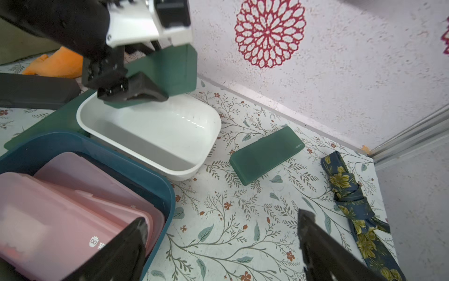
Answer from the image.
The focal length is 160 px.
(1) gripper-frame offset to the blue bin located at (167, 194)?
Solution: 0.088 m left / 0.098 m down / 0.121 m forward
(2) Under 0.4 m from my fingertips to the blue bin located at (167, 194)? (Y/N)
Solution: Y
